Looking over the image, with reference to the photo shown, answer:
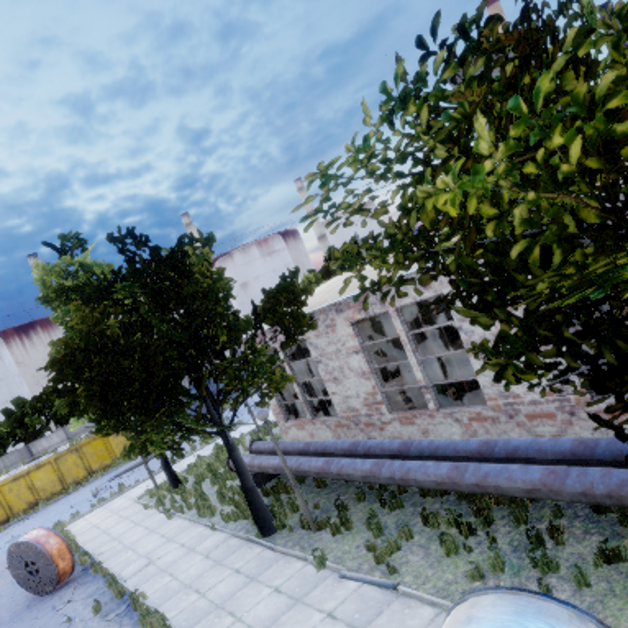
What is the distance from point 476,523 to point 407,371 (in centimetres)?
1617

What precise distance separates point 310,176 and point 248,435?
2528 cm

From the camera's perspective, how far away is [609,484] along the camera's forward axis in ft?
25.7

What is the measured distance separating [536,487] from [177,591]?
9.20 metres

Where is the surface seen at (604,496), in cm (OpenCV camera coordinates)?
(435, 278, 788)

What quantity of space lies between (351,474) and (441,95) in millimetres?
10207

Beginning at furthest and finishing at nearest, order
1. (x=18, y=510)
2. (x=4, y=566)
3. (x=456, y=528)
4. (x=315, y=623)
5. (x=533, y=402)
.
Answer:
(x=18, y=510), (x=4, y=566), (x=533, y=402), (x=456, y=528), (x=315, y=623)

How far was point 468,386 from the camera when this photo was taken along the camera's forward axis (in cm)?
1563

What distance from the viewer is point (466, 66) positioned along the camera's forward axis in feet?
15.1

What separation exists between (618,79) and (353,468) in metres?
10.0

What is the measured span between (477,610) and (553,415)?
314 inches

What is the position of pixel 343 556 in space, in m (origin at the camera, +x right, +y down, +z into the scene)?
(0.64, 5.39, 11.10)

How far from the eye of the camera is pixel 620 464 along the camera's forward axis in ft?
28.4

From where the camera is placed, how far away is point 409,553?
33.6ft

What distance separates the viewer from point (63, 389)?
1117cm

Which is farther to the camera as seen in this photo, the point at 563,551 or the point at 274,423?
the point at 274,423

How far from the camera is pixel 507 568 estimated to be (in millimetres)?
8645

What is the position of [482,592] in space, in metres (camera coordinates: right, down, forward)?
(1.74, 2.90, 5.23)

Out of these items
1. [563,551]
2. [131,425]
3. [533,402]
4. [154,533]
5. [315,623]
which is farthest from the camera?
[154,533]

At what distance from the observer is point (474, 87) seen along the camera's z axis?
13.6 feet

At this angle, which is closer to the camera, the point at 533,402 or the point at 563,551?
the point at 563,551

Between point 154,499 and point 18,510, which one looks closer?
point 154,499

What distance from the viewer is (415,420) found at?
15452 mm
